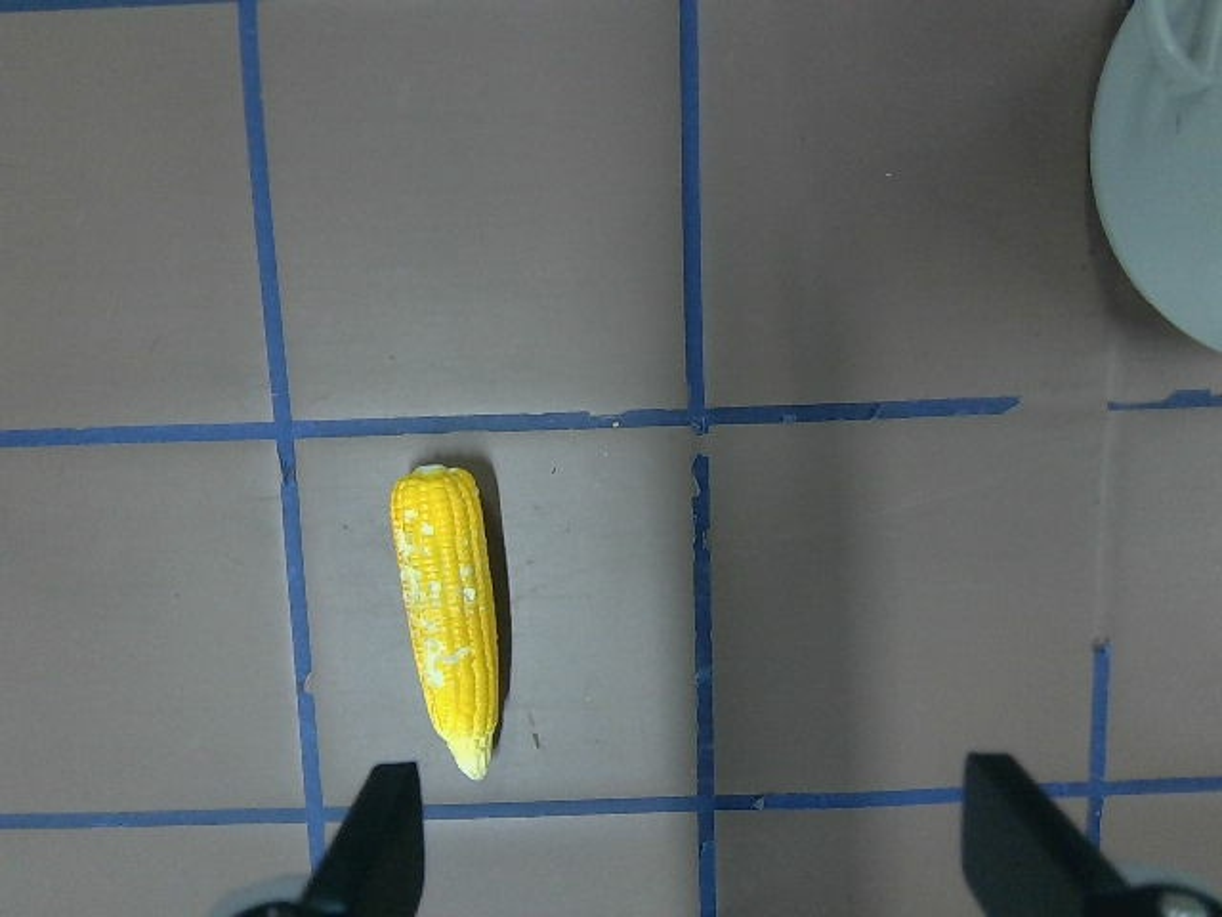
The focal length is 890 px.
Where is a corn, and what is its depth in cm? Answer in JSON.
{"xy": [434, 501], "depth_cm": 47.5}
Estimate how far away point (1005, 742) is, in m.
0.54
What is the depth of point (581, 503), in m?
0.52
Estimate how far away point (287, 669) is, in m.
0.53
